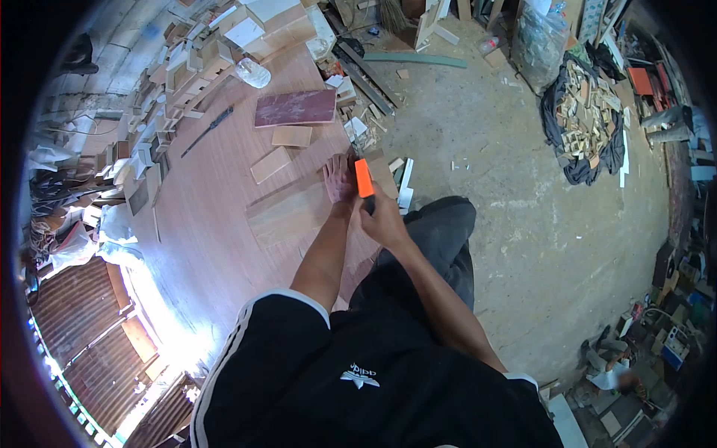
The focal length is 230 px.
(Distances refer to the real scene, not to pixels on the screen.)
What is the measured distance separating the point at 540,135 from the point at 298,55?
1573mm

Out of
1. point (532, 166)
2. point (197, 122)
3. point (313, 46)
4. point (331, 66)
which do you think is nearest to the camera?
point (313, 46)

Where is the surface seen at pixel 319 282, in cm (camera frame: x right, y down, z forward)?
(-7.1, 6.9, 30.5)

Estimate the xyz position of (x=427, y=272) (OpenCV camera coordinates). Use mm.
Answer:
(97, 71, 388)

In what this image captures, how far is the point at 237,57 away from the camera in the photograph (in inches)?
18.74

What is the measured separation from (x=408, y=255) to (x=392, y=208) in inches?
3.51

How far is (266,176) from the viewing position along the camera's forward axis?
59.8 cm

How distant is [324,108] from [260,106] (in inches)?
8.01

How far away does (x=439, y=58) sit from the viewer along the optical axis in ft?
3.598

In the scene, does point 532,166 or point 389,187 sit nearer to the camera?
point 389,187

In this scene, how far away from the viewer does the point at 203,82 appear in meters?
0.440

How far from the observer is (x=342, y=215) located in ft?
1.657

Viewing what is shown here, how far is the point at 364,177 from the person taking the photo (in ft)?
1.385

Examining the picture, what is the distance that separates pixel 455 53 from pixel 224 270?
169.6 cm

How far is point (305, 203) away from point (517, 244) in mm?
1433

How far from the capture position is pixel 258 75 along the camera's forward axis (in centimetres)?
47.3

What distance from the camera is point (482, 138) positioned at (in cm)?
121.3

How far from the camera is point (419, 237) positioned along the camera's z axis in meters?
0.541

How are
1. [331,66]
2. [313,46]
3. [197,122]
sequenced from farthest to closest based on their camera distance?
[331,66], [197,122], [313,46]

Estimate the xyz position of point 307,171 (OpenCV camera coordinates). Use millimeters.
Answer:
(-172, -165, 596)

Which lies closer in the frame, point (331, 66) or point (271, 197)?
point (271, 197)

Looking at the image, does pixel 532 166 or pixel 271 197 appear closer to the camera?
pixel 271 197

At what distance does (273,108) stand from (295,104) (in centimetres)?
6.8
